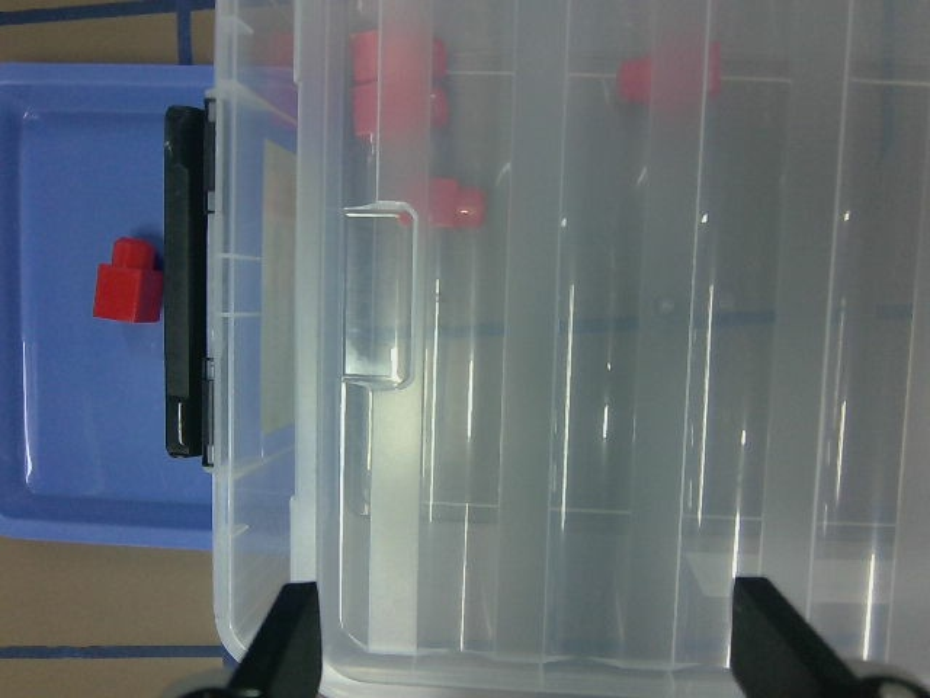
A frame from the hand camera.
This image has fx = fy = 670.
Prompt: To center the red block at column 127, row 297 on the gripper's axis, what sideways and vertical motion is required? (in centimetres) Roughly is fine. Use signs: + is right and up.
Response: (-24, 6)

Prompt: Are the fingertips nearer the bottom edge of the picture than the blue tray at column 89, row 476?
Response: yes

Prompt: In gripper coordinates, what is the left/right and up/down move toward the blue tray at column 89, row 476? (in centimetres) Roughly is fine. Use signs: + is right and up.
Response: (-29, -7)

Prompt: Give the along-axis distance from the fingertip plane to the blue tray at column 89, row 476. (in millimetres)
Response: 323

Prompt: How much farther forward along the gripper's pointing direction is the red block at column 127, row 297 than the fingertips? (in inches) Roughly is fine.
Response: 12

